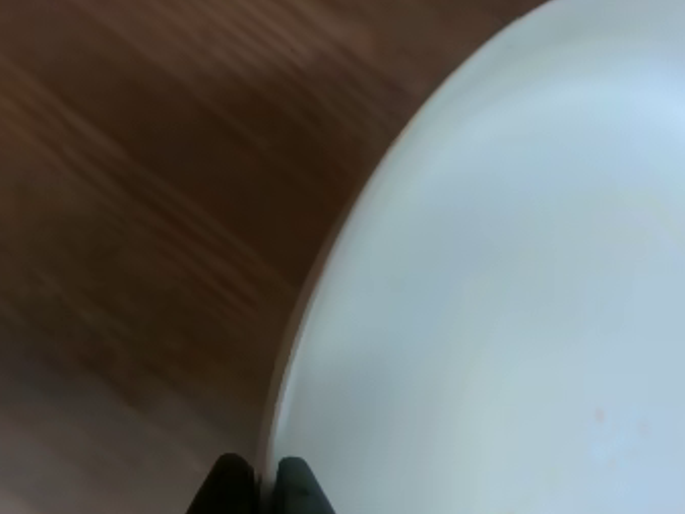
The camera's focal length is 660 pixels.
Q: Between the point at (x=397, y=106) and the point at (x=15, y=362), which is nearer the lens?
A: the point at (x=15, y=362)
Q: How far from the camera would you say the point at (x=177, y=352) is?
A: 31.0 centimetres
Q: Please tell me the depth of the point at (x=114, y=254) as seen from the camera.
A: 30.2 centimetres
Q: In this picture, how far from the camera is the point at (x=59, y=332)?
A: 29.6 centimetres
Q: Looking at this photo, what's the depth of the point at (x=303, y=261)?
A: 32.6 centimetres
